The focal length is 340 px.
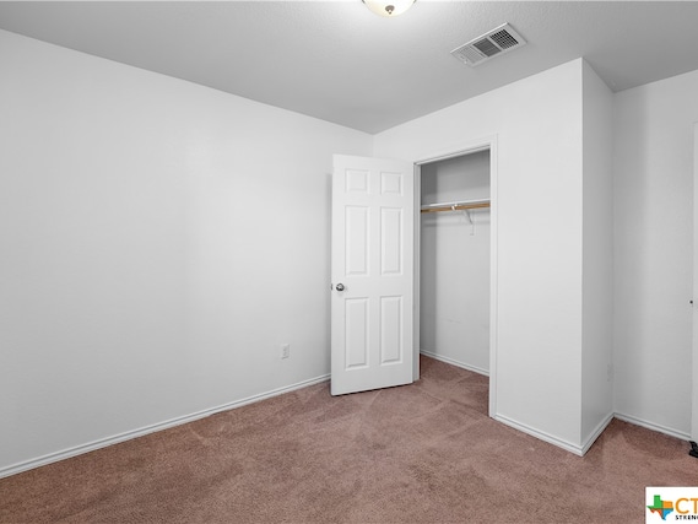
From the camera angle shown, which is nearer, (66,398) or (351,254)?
(66,398)

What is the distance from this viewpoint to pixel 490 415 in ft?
8.34

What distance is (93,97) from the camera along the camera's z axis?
220 centimetres

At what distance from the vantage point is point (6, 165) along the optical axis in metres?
1.96

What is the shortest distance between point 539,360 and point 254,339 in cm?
216

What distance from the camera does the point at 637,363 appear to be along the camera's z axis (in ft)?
7.95

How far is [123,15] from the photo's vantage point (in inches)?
71.8

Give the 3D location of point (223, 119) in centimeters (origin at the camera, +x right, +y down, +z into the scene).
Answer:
(-97, -111, 271)

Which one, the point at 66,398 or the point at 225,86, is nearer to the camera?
the point at 66,398

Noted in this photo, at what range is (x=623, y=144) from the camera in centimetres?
247

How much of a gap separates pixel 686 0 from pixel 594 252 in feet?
4.46

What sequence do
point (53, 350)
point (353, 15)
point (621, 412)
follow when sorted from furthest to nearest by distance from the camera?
point (621, 412) > point (53, 350) > point (353, 15)

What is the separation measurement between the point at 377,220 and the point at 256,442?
6.44ft

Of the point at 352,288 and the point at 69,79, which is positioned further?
the point at 352,288

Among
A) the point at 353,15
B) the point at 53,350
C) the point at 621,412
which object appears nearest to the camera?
the point at 353,15

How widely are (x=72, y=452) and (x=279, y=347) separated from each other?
4.68ft

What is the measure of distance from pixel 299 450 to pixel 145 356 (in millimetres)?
1234

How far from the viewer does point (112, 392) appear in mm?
2271

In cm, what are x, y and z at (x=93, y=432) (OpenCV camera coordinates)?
(-160, 107, 221)

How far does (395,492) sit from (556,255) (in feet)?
5.65

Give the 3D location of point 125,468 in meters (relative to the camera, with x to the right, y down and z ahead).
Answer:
(-1.29, 1.19, 2.02)

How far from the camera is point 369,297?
3.07 metres

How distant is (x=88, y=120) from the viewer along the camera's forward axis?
219 cm
